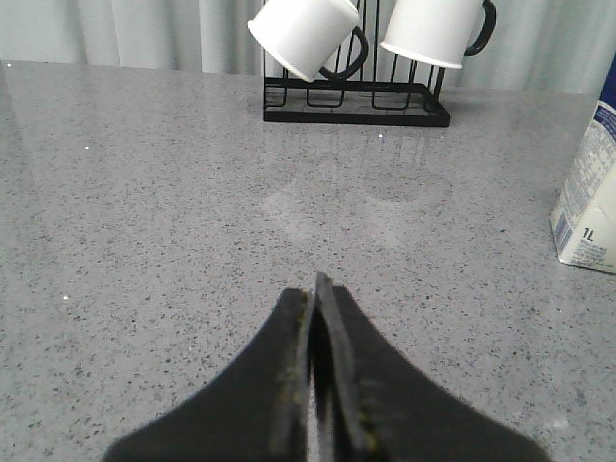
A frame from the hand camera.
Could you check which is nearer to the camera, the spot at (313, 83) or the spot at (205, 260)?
The spot at (205, 260).
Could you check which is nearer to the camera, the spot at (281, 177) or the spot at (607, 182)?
The spot at (607, 182).
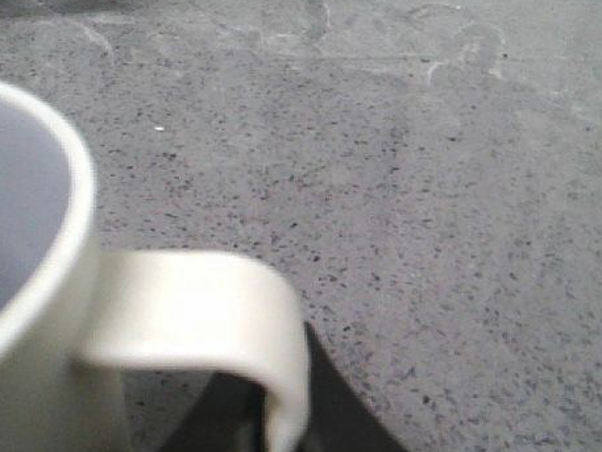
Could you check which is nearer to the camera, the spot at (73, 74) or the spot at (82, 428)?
The spot at (82, 428).
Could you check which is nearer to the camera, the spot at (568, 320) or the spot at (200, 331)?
The spot at (200, 331).
